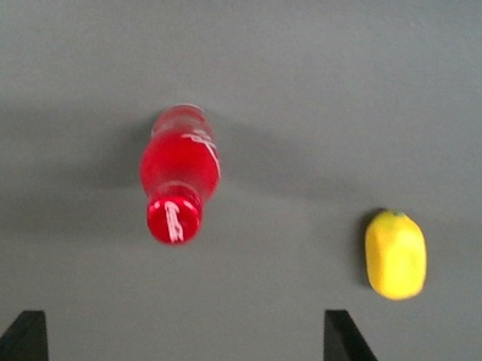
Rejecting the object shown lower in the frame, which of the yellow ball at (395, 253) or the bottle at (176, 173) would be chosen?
the bottle
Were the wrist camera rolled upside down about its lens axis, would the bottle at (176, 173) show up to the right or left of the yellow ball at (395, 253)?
right
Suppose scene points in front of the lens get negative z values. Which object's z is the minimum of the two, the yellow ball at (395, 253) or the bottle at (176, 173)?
the yellow ball
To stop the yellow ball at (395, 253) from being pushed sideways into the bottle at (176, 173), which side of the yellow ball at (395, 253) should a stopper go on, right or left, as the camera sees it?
left
